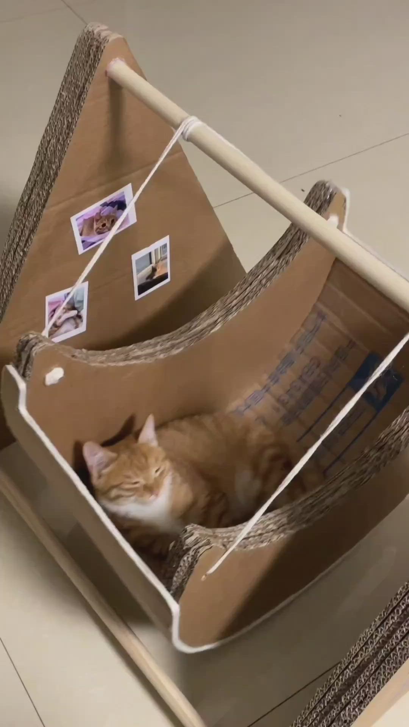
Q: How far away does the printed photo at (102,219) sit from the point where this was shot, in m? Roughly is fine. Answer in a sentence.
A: I'd estimate 1.3 m.
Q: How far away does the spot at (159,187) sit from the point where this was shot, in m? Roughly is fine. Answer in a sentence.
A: I'd estimate 1.3 m.
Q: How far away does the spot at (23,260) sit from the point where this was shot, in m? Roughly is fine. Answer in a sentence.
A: I'd estimate 1.3 m.
